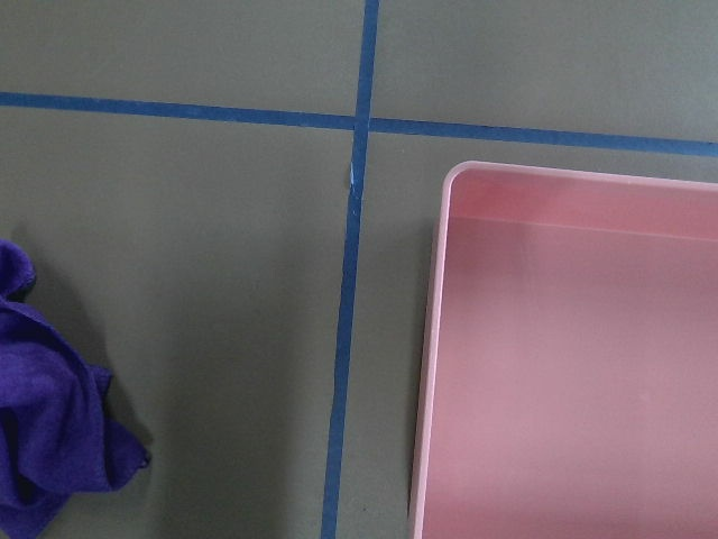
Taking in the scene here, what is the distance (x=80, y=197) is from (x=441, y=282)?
0.865 ft

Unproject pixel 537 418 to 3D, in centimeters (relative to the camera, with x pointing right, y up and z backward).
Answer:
(11.9, -10.1, -34.7)

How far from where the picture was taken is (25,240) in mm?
360

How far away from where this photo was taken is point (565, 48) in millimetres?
365

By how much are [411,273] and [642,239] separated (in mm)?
158

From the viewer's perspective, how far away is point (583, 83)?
364 mm

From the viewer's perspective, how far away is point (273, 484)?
0.349 m

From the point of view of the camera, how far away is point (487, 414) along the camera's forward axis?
1.141 ft

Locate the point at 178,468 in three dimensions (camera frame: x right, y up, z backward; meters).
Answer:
(-0.123, -0.136, -0.351)

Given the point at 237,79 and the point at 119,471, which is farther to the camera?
the point at 237,79

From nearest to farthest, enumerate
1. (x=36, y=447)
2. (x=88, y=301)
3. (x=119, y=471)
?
(x=36, y=447), (x=119, y=471), (x=88, y=301)

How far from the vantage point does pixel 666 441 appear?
1.130 feet

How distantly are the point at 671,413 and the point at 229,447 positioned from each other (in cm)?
29.7

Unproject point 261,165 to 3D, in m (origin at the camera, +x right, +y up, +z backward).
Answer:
(-0.069, 0.071, -0.362)

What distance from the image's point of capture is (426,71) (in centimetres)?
36.5

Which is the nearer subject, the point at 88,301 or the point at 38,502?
the point at 38,502

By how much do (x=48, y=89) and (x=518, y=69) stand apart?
0.332 metres

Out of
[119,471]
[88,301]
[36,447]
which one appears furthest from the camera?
[88,301]

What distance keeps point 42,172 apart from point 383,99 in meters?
0.244

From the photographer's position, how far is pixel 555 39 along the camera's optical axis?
36.6 centimetres

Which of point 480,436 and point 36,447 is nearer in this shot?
point 36,447

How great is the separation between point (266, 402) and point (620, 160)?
0.296 m

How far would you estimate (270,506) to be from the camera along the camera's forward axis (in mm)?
348
